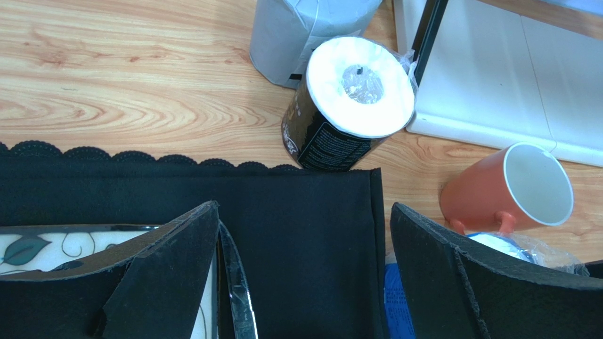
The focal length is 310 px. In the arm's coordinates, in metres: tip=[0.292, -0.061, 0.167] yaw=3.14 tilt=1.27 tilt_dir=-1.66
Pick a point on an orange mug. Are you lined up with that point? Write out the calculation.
Orange mug: at (509, 194)
Spot straight below the gripper: (260, 250)
Error right in the image ~ 0.210 m
Error up in the image ~ 0.047 m
Image right, in the arm's axes = (cos(yaw), sin(yaw)) = (cos(3.14), sin(3.14)) = (-1.000, 0.002)
Image up, in the arm's axes = (-sin(yaw), cos(yaw)) = (-0.002, -1.000)
Move = error right * image right + error up * image up = 0.210 * (-1.000, 0.002) + 0.047 * (-0.002, -1.000) = (-0.210, -0.047) m
New position = tip + move = (0.292, -0.061) + (-0.210, -0.047) = (0.082, -0.108) m
Distance to move = sqrt((-0.210)**2 + (-0.047)**2) = 0.215 m
Lined up (within 0.02 m)? 0.215 >= 0.02, so no
